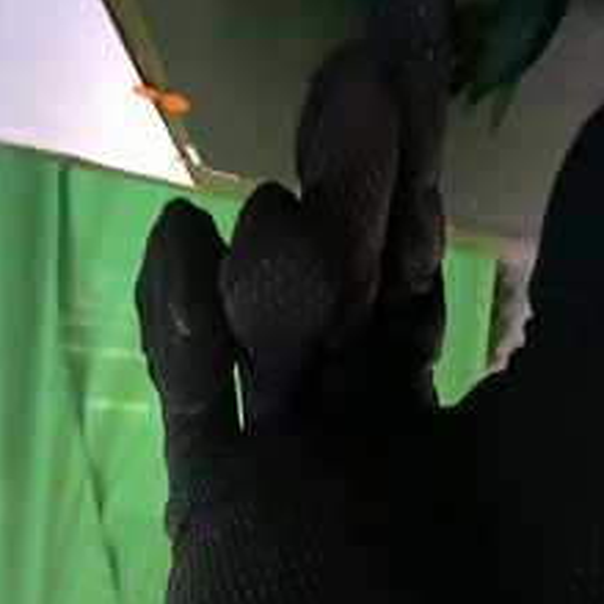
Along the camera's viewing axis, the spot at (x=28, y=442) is 44.5 inches out.
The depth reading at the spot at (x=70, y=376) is 45.4 inches.
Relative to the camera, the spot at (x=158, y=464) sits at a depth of 47.3 inches.
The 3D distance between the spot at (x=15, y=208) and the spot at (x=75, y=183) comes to 7.5 inches.
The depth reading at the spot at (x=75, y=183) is 44.7 inches.
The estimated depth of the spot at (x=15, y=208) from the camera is 42.8 inches.
